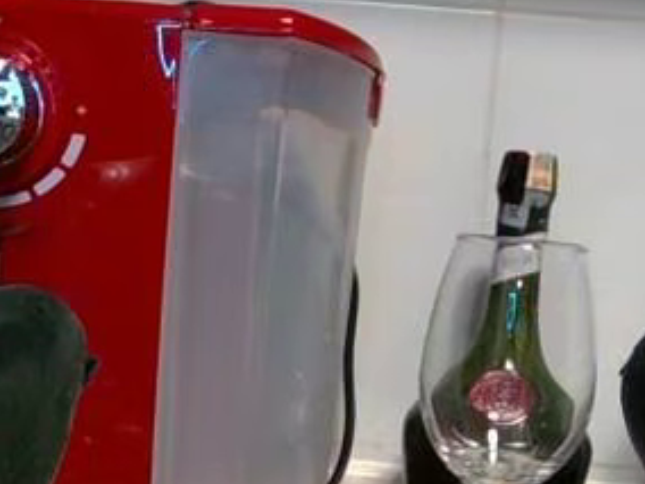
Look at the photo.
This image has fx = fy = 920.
Could you estimate how far pixel (x=321, y=439) is from the camera?
Answer:
about 16.3 inches
How far from the camera would you say pixel (x=298, y=346) is?
Answer:
about 15.5 inches
distance from camera to pixel (x=525, y=160)?
Answer:
about 19.4 inches
What's the z-distance of pixel (x=346, y=228) from the camera?
Answer:
about 16.6 inches
Give an estimate of the distance between pixel (x=246, y=414) and pixel (x=525, y=160).
Answer:
about 8.5 inches
depth from camera for pixel (x=246, y=414)
Answer:
about 14.8 inches
